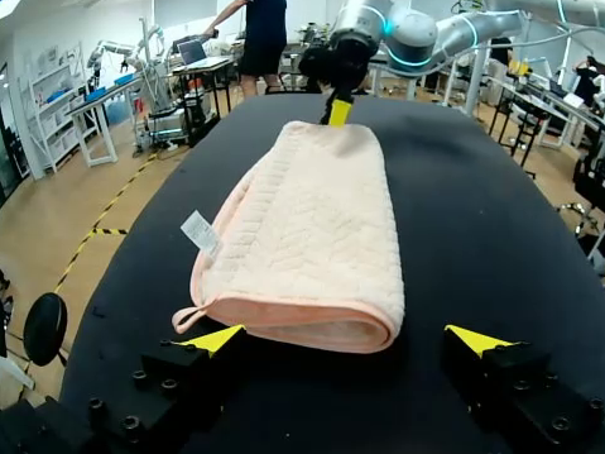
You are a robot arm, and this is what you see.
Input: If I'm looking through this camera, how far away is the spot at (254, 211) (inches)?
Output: 10.6 in
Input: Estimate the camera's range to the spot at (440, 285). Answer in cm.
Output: 23.5 cm
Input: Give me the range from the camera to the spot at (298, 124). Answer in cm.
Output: 40.7 cm
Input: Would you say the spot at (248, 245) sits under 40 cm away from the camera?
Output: yes
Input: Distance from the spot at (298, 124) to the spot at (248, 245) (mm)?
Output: 253 mm
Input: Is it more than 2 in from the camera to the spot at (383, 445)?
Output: yes
